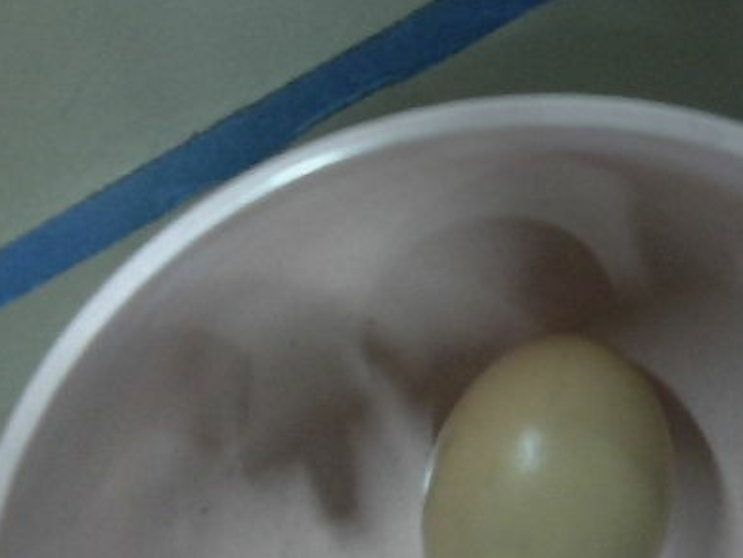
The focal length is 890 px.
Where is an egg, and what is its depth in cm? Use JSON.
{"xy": [546, 509], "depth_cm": 14.5}
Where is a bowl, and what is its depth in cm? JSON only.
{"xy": [223, 432], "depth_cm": 15.7}
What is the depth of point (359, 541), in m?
0.17
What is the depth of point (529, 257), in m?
0.16
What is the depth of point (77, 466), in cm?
12.7
